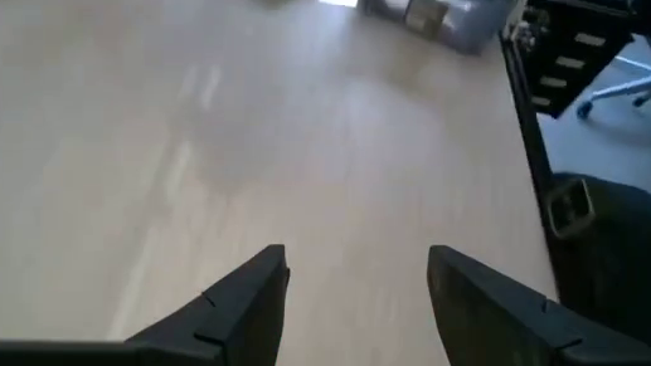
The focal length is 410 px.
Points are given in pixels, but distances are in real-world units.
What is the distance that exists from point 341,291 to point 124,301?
0.514 feet

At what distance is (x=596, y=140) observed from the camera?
1.795m

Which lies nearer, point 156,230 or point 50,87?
point 156,230

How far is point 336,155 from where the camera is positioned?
0.391 m

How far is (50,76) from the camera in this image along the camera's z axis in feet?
1.237

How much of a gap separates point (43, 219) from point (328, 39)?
1.167 ft

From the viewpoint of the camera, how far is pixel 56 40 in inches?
15.95

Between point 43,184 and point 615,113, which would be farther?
point 615,113

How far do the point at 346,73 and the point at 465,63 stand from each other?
164 mm

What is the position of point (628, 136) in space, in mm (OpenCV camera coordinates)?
(1340, -205, 1852)

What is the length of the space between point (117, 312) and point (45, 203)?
0.359 ft

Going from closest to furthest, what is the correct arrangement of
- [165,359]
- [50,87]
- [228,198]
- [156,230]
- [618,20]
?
[165,359]
[156,230]
[228,198]
[50,87]
[618,20]

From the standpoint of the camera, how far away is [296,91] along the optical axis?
0.432 m

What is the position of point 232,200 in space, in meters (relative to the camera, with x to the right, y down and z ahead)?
(-0.078, 0.015, 0.338)

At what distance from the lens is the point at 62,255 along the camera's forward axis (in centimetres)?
28.2

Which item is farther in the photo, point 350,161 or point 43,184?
point 350,161

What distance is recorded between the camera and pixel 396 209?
367 mm

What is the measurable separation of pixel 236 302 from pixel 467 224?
1.103 ft

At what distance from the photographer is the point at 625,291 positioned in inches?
13.64

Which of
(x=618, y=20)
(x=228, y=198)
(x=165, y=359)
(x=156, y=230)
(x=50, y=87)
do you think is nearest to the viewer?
(x=165, y=359)

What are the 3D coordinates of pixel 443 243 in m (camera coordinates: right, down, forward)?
(0.102, 0.053, 0.357)

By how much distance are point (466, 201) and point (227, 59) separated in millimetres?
287

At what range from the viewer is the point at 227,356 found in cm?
6.0
